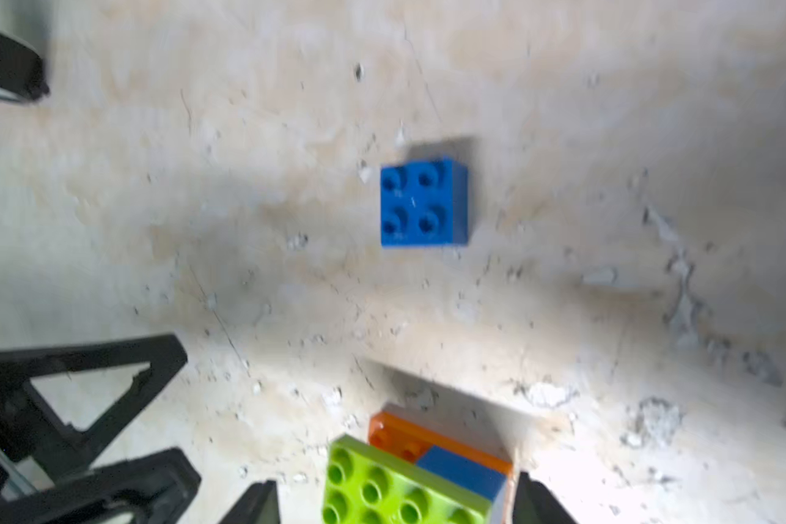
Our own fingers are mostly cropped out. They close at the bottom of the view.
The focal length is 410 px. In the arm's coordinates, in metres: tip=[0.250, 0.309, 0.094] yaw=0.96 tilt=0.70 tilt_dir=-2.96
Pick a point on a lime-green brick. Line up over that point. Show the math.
Lime-green brick: pixel (411, 517)
Spot straight below the gripper: (489, 406)
Error right in the image ≈ -0.014 m
Error up in the image ≈ -0.026 m
Image right, in the arm's axes = (cos(yaw), sin(yaw)) = (cos(0.96), sin(0.96)) = (0.574, 0.819)
Image up, in the arm's axes = (-sin(yaw), cos(yaw)) = (-0.819, 0.574)
Move = error right × image right + error up × image up = -0.014 × (0.574, 0.819) + (-0.026) × (-0.819, 0.574) = (0.013, -0.026) m
New position = tip + move = (0.250, 0.309) + (0.013, -0.026) = (0.263, 0.283) m
Length of the move = √(0.013² + (-0.026)²) = 0.029 m
Lined up before the move (within 0.02 m)? 0.029 ≥ 0.02, so no
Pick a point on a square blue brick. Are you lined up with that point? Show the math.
Square blue brick: pixel (423, 189)
Spot straight below the gripper: (489, 406)
Error right in the image ≈ -0.018 m
Error up in the image ≈ 0.080 m
Image right, in the arm's axes = (cos(yaw), sin(yaw)) = (cos(0.96), sin(0.96)) = (0.574, 0.819)
Image up, in the arm's axes = (-sin(yaw), cos(yaw)) = (-0.819, 0.574)
Move = error right × image right + error up × image up = -0.018 × (0.574, 0.819) + 0.080 × (-0.819, 0.574) = (-0.076, 0.031) m
New position = tip + move = (0.250, 0.309) + (-0.076, 0.031) = (0.174, 0.340) m
Length of the move = √((-0.076)² + 0.031²) = 0.082 m
Lined up (within 0.02 m)? 0.082 ≥ 0.02, so no
